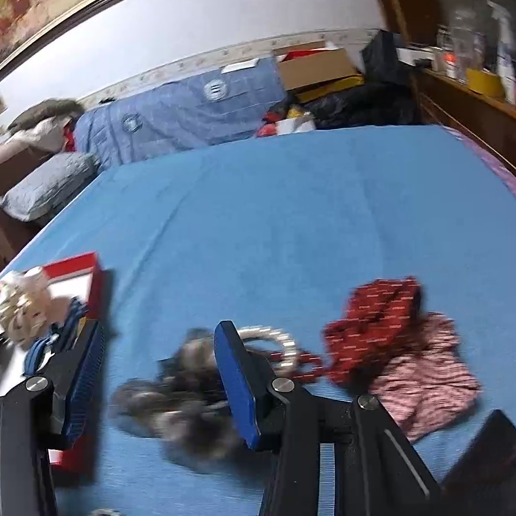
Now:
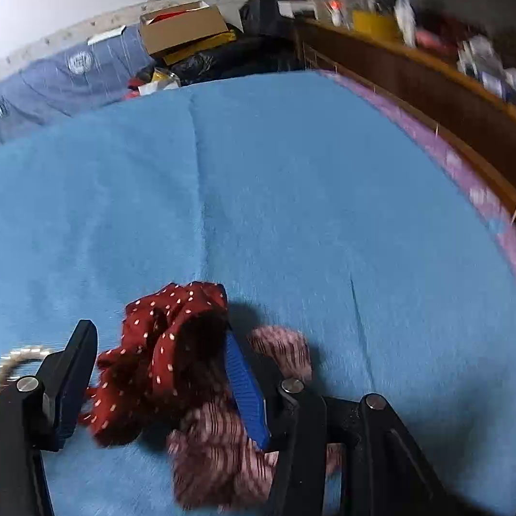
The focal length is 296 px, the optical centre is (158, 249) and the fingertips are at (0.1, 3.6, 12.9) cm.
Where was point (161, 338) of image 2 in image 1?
[390, 309]
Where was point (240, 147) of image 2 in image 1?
[395, 191]
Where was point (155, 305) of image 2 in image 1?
[377, 291]
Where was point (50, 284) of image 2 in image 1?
[259, 277]
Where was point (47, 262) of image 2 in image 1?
[251, 260]
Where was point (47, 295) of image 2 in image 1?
[258, 285]
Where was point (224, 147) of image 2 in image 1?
[383, 189]
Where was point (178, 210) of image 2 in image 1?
[359, 233]
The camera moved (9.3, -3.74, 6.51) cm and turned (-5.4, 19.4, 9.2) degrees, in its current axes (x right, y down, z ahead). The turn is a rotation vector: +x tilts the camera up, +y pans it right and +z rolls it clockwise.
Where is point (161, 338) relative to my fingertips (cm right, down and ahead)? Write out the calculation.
Same point in image 1: (390, 309)
Lens distortion: too large to triangulate
Estimated depth ≈ 11.5 cm
Right of the camera ≈ 0.2 cm
Down from the camera ≈ 3.6 cm
Offset = (right, down, depth) − fingertips = (0.2, 3.6, 11.5) − (0.1, 3.6, 12.9) = (0.1, 0.0, -1.4) cm
Between the fingers? yes
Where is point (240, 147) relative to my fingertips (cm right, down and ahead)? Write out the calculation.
Same point in image 1: (395, 191)
Lens distortion: too large to triangulate
Estimated depth ≈ 30.1 cm
Right of the camera ≈ 9.0 cm
Down from the camera ≈ -11.1 cm
Offset = (right, down, depth) − fingertips = (9.0, -11.1, 30.1) − (0.1, 3.6, 12.9) = (8.9, -14.7, 17.2) cm
Between the fingers? no
